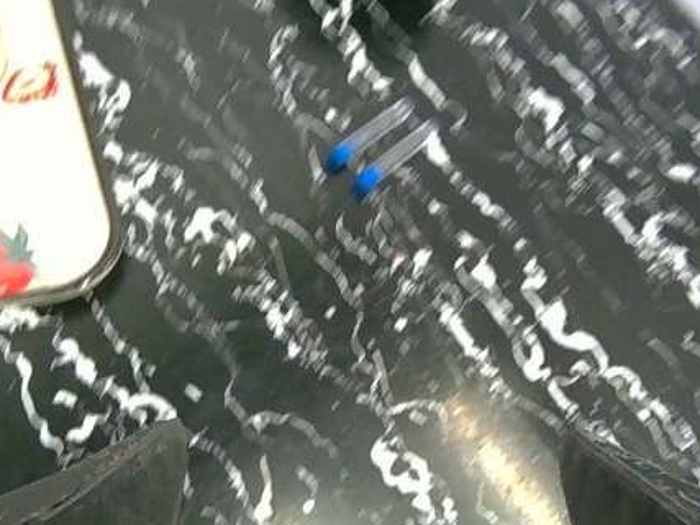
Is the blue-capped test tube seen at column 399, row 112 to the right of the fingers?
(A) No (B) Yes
B
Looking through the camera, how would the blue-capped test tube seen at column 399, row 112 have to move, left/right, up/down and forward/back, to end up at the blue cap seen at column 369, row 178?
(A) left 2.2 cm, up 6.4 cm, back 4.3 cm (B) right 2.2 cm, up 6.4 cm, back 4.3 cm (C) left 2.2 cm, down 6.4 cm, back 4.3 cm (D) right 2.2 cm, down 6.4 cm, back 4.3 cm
C
